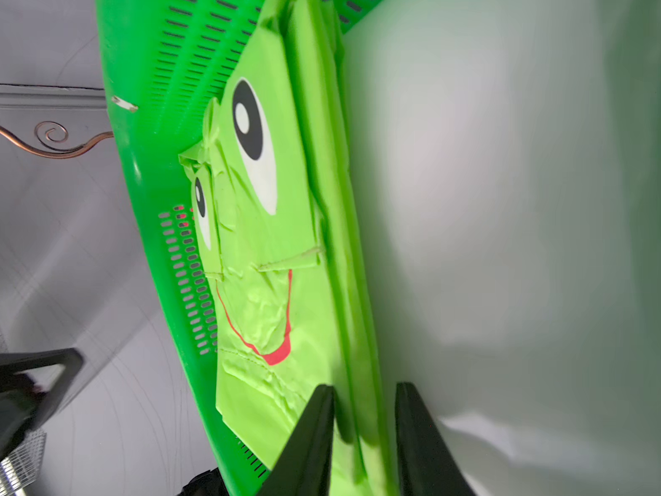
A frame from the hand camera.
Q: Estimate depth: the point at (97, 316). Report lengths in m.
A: Approximately 0.724 metres.
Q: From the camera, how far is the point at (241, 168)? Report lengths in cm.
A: I'd estimate 13.7 centimetres.
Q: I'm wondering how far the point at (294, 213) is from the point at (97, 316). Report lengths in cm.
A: Roughly 84.4 centimetres in a straight line.
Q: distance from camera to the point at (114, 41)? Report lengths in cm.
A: That's 13.6 centimetres.
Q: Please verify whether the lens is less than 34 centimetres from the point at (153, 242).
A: Yes.
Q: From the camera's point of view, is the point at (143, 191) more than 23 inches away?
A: No.
